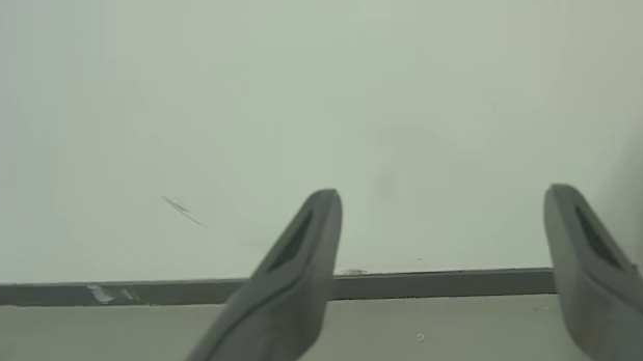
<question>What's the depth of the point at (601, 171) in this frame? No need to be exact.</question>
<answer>478 mm.</answer>
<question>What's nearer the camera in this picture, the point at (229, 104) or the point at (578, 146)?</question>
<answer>The point at (578, 146).</answer>
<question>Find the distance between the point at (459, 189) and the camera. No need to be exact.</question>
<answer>540 mm.</answer>
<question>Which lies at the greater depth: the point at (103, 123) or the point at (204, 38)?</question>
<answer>The point at (103, 123).</answer>
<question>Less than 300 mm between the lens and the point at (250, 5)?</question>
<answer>No.</answer>
